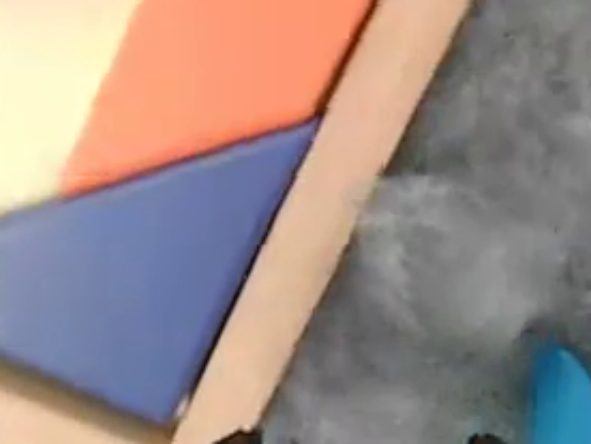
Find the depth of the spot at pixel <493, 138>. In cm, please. Approx. 13.5 centimetres
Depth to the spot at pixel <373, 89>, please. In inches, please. Approx. 4.9 inches
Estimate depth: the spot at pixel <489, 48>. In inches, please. Approx. 5.2 inches
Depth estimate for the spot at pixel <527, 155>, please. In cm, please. Approx. 13.5 centimetres
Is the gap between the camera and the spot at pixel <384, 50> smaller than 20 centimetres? Yes
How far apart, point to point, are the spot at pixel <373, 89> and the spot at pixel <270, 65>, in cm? Approx. 1.3 centimetres
